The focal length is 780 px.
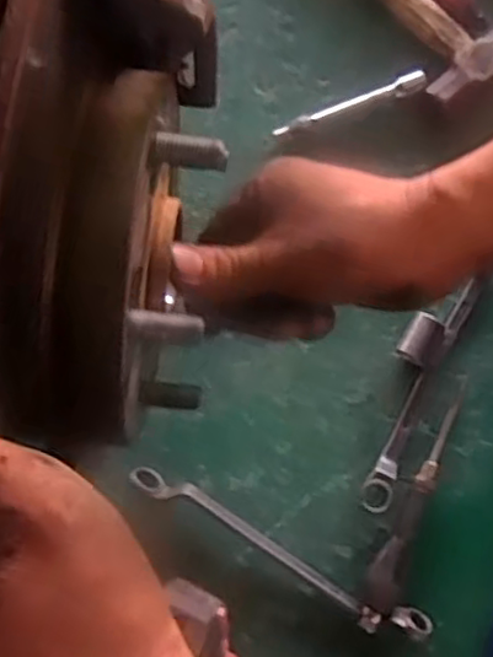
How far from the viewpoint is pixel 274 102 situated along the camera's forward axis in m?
0.696

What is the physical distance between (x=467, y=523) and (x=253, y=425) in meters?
0.191

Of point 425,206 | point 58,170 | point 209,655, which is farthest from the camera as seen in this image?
point 209,655

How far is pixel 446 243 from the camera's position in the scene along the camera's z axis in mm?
321

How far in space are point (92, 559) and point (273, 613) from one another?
47.4cm

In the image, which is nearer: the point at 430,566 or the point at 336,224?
the point at 336,224

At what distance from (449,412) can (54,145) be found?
1.575ft

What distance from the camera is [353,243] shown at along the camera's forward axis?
327 millimetres

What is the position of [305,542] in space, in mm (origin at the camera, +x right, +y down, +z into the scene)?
(48, 173, 637)

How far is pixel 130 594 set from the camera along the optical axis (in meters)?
0.193

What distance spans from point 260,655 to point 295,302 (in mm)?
386

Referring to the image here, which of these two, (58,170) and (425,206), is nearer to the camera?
(58,170)

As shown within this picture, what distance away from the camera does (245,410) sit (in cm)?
65.5

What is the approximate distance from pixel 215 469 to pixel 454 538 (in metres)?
0.201

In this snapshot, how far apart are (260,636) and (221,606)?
1.76 inches

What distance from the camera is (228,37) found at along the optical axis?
2.342 feet

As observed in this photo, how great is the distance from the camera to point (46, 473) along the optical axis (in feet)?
0.603

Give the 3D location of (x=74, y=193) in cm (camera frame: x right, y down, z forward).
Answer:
(-5.6, -4.4, 25.5)

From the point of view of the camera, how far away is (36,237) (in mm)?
247

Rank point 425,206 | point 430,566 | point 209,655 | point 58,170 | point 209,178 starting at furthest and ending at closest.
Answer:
point 209,178 > point 430,566 > point 209,655 > point 425,206 > point 58,170

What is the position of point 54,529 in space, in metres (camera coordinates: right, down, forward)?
(-0.042, 0.045, 0.179)

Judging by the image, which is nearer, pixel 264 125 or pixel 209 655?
pixel 209 655

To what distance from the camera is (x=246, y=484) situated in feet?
2.128
